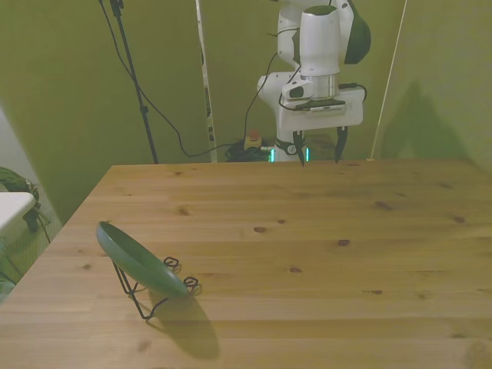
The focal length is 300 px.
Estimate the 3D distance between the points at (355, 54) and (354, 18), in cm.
8.1
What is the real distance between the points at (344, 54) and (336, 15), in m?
0.113
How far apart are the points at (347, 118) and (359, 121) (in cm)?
3.1
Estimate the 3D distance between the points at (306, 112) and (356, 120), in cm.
11.9
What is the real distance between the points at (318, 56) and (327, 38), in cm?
3.5
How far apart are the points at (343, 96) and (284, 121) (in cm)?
14.2
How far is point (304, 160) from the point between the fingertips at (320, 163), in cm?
4.7
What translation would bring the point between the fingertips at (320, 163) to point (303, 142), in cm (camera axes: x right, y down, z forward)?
-5.1, -4.8, -3.6
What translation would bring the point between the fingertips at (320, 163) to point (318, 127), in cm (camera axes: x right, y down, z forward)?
-1.9, -8.1, -6.2
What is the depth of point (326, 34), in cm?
59.3
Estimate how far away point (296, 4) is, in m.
0.811
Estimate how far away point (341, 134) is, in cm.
72.1
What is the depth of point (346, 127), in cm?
71.2
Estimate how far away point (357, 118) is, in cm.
69.4
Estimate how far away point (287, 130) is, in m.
0.712
